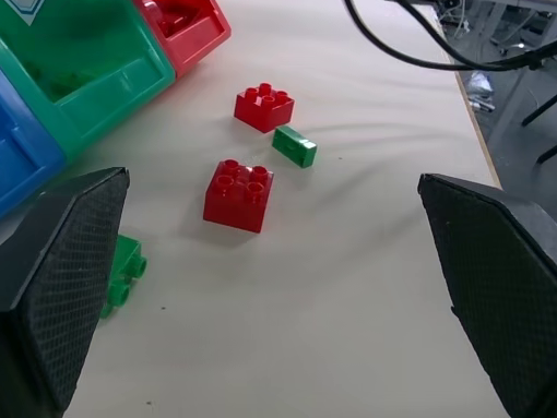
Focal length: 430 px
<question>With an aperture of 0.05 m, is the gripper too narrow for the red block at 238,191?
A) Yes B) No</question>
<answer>B</answer>
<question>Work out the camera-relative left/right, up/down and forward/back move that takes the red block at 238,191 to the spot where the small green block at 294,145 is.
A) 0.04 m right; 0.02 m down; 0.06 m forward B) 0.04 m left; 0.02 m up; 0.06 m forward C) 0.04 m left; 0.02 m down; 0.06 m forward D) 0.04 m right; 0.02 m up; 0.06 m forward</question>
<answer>D</answer>
